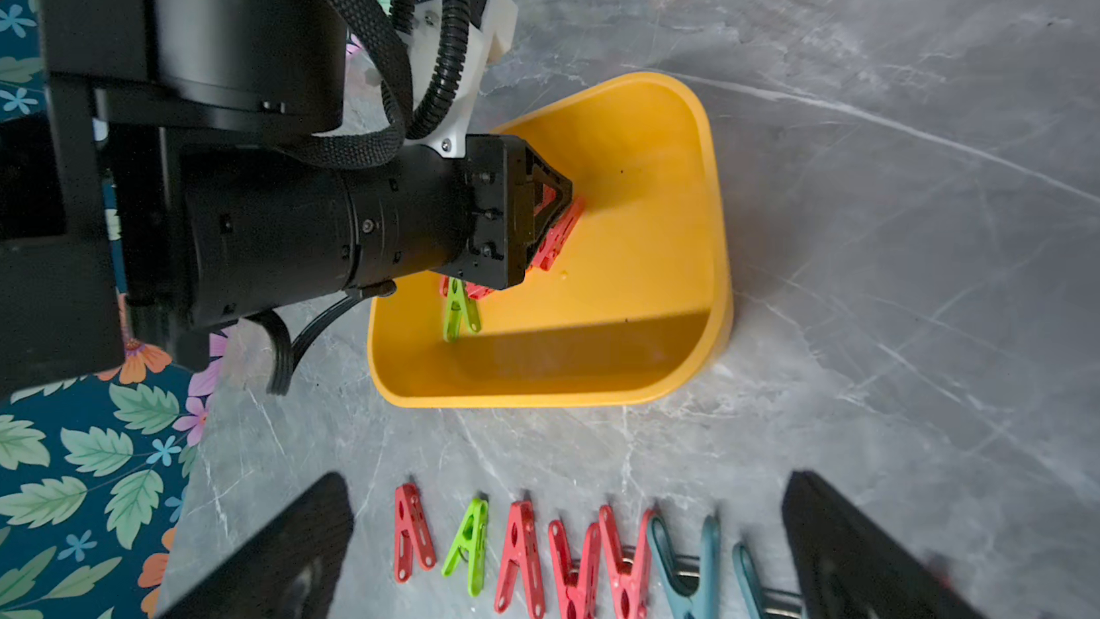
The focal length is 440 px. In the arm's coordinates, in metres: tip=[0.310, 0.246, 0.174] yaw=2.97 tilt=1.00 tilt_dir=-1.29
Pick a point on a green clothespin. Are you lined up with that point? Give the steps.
Green clothespin: pixel (468, 543)
Spot straight below the gripper: (743, 467)
Gap right in the picture ≈ -0.173 m
Gap up in the picture ≈ -0.047 m
Picture right, in the arm's axes = (cos(yaw), sin(yaw)) = (cos(2.97), sin(2.97)) = (-0.985, 0.171)
Picture up, in the arm's axes = (-sin(yaw), cos(yaw)) = (-0.171, -0.985)
Move = gap right · picture right + gap up · picture up = -0.173 · (-0.985, 0.171) + (-0.047) · (-0.171, -0.985) = (0.178, 0.017) m
Target = tip + move = (0.310, 0.246) + (0.178, 0.017) = (0.488, 0.263) m
Distance to move = √(0.178² + 0.017²) = 0.179 m
Lined up (within 0.02 m)? 0.179 ≥ 0.02, so no
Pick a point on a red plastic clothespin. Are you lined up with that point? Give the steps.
Red plastic clothespin: pixel (627, 574)
Spot straight below the gripper: (743, 467)
Gap right in the picture ≈ -0.062 m
Gap up in the picture ≈ -0.048 m
Picture right, in the arm's axes = (cos(yaw), sin(yaw)) = (cos(2.97), sin(2.97)) = (-0.985, 0.171)
Picture up, in the arm's axes = (-sin(yaw), cos(yaw)) = (-0.171, -0.985)
Move = gap right · picture right + gap up · picture up = -0.062 · (-0.985, 0.171) + (-0.048) · (-0.171, -0.985) = (0.069, 0.037) m
Target = tip + move = (0.310, 0.246) + (0.069, 0.037) = (0.379, 0.283) m
Distance to move = √(0.069² + 0.037²) = 0.078 m
Lined up (within 0.02 m)? 0.078 ≥ 0.02, so no
